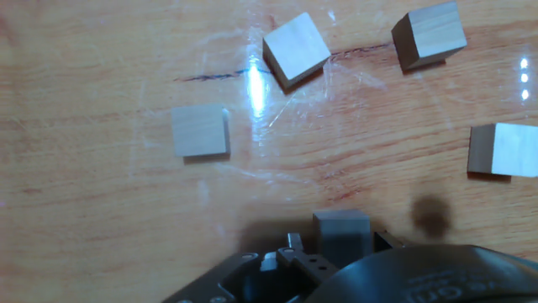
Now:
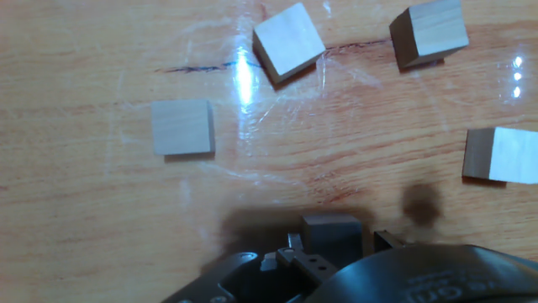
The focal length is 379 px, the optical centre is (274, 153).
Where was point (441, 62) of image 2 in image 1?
[443, 63]
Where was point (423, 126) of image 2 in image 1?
[427, 125]
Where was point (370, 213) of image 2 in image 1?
[378, 209]
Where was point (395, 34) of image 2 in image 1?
[397, 38]
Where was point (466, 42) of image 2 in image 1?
[465, 43]
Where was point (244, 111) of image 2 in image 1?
[256, 115]
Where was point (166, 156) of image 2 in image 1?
[185, 159]
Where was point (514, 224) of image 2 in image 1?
[520, 217]
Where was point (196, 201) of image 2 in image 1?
[213, 200]
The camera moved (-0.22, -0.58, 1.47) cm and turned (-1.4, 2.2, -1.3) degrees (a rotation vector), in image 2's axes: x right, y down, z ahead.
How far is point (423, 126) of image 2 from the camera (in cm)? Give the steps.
In image 1: (427, 125)
Lens distortion: small
With the camera's turn undone = (427, 125) rotated by (1.4, -2.2, 1.3) degrees = (411, 119)
Parallax in x = 411 - 423 = -12 px
Pixels from centre = 411 - 274 = 137 px
Depth = (focal length × move right - pixels from centre × move ahead) / parallax = (379 × (-0.22) - 137 × 1.47) / (-12) = (-83.38 - 201.39) / (-12) = -284.77 / (-12) = 23.7 cm
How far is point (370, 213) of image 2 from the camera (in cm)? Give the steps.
In image 1: (378, 209)
Lens distortion: small
With the camera's turn undone = (378, 209) rotated by (1.4, -2.2, 1.3) degrees = (361, 201)
Parallax in y = 201 - 213 = -12 px
Pixels from centre = 201 - 153 = 48 px
Depth = (focal length × move down - pixels from centre × move ahead) / parallax = (379 × (-0.58) - 48 × 1.47) / (-12) = (-219.82 - 70.56) / (-12) = -290.38 / (-12) = 24.2 cm
